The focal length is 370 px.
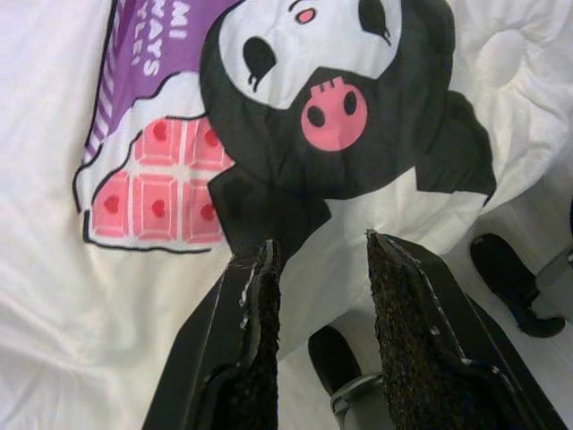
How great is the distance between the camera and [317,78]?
19.6 centimetres

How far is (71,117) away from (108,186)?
4.3 cm

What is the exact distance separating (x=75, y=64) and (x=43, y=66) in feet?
0.056

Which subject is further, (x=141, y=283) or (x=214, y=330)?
(x=141, y=283)

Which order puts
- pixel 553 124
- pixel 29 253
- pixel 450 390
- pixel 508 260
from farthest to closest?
1. pixel 508 260
2. pixel 553 124
3. pixel 29 253
4. pixel 450 390

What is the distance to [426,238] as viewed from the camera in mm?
261

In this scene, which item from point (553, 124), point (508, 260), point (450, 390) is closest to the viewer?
point (450, 390)

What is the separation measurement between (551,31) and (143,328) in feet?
1.029

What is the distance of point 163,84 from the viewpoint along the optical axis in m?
0.190

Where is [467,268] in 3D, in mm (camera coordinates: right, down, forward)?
(325, 97, 662)

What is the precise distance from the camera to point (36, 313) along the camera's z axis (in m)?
0.198

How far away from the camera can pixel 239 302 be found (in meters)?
0.074

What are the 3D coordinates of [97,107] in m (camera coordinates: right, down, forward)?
(-0.099, -0.055, 0.188)

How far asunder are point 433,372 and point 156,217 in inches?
6.26

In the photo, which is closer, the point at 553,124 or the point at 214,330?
the point at 214,330

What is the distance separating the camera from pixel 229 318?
70 millimetres

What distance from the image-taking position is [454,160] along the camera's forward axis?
0.736 feet

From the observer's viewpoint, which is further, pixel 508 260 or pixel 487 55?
pixel 508 260

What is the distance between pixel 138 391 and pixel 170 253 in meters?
0.091

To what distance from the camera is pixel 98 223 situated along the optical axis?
0.616 ft

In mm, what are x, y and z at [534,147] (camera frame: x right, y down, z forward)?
(176, -48, 260)

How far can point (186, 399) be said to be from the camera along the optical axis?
58mm

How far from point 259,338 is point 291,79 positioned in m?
0.159
